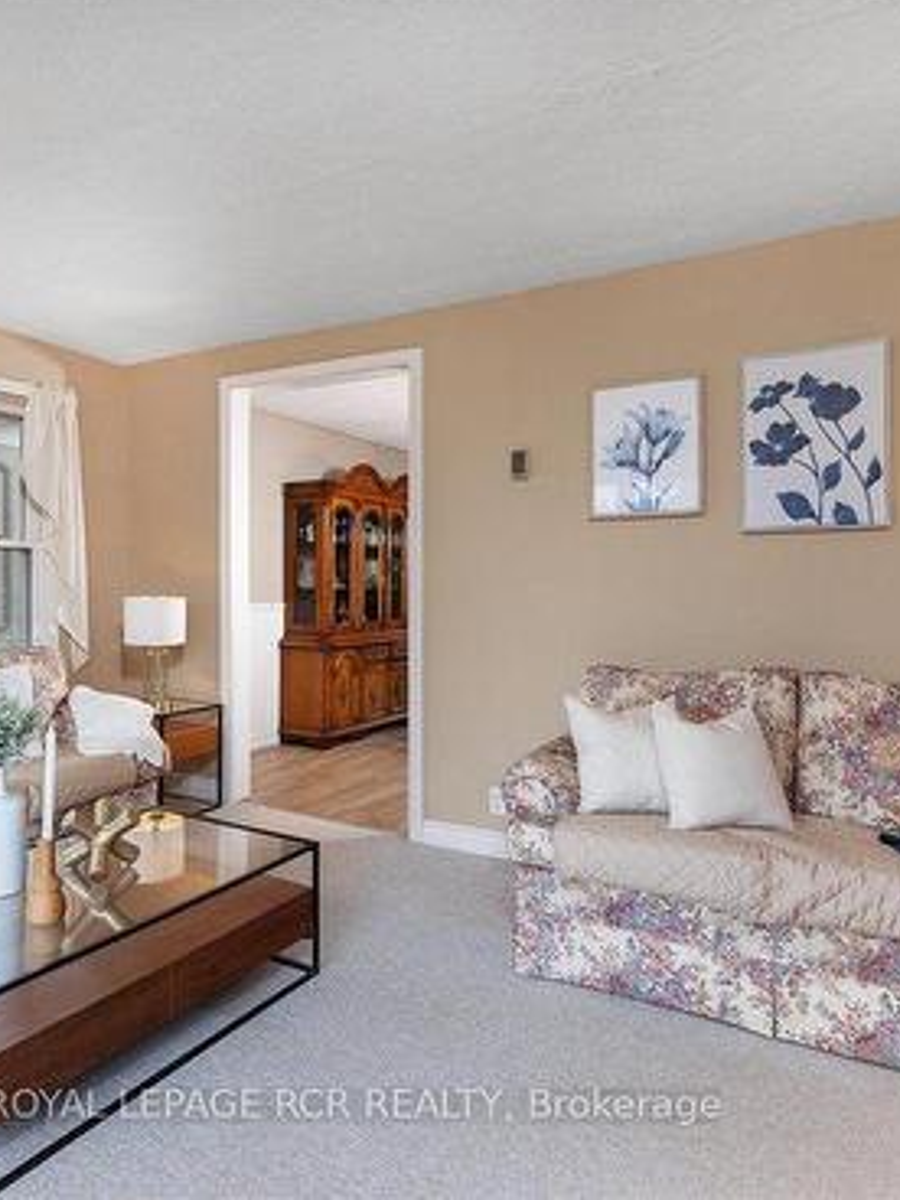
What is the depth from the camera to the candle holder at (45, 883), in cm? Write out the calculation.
Edge pixels: (46, 838), (45, 928)
Physical size parallel to the image plane ≈ 22.2 cm
Size in the image = √((46 - 45)² + (928 - 838)²) = 90 px
Focal length ≈ 810 px
Depth = focal length × physical size / size in the image = 810 × 22.2 / 90 = 199.8 cm
